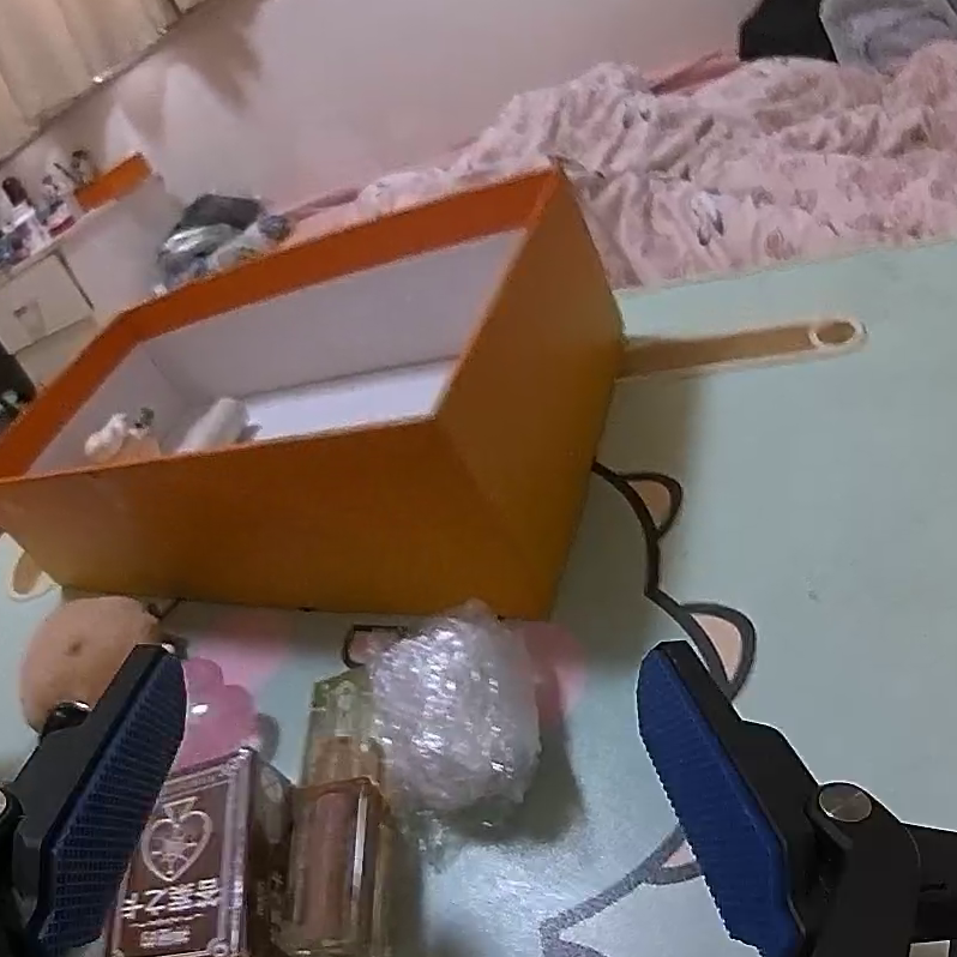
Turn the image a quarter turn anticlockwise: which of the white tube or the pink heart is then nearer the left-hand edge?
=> The white tube
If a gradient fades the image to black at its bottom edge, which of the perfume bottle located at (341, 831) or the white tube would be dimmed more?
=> The perfume bottle
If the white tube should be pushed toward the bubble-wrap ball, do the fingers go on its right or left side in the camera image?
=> Left
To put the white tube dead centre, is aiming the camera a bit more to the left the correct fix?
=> Yes
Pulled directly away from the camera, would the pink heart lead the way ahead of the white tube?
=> No
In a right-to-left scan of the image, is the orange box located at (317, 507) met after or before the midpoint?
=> After
